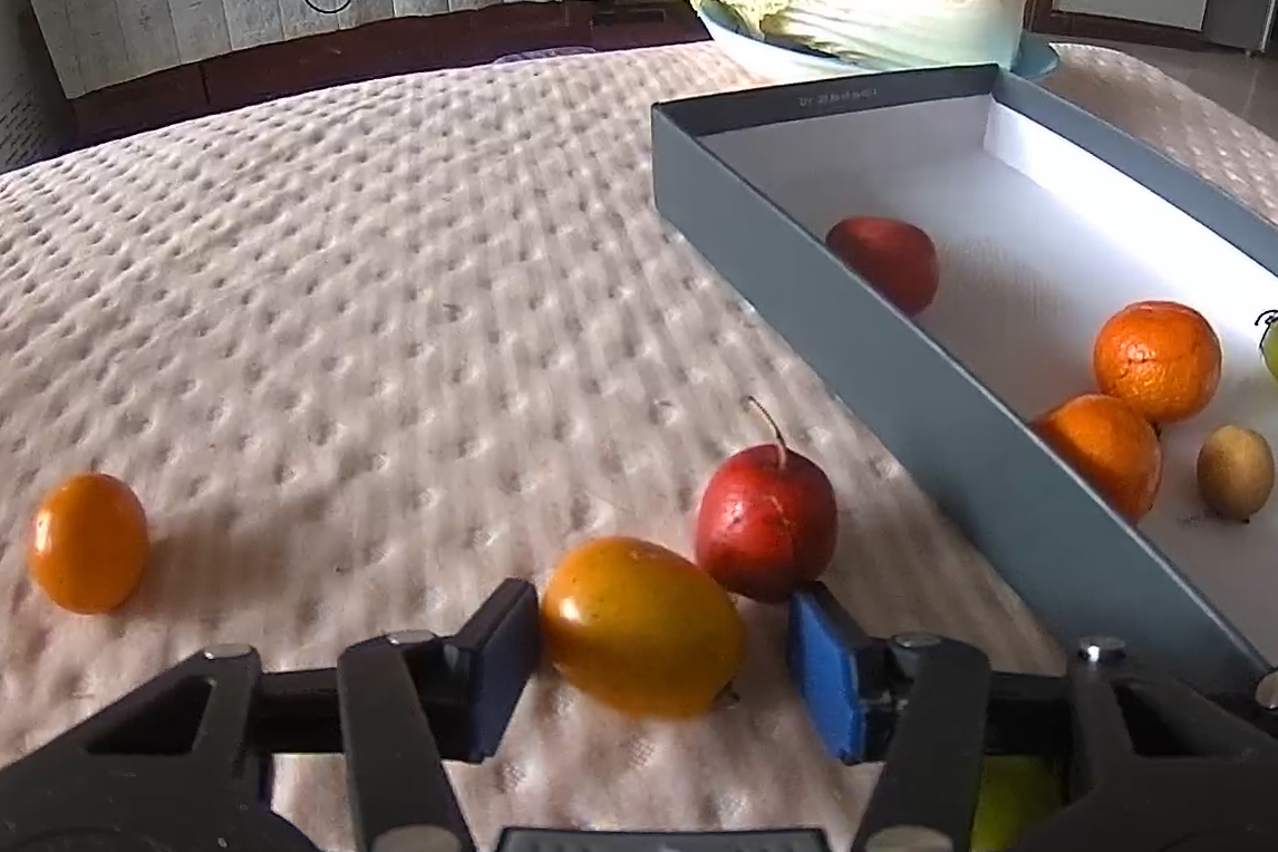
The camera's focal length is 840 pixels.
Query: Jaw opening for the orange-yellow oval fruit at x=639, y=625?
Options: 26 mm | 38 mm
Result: 38 mm
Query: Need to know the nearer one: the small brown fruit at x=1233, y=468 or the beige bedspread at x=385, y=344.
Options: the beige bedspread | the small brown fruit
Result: the small brown fruit
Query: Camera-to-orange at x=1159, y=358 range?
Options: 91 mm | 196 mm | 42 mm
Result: 196 mm
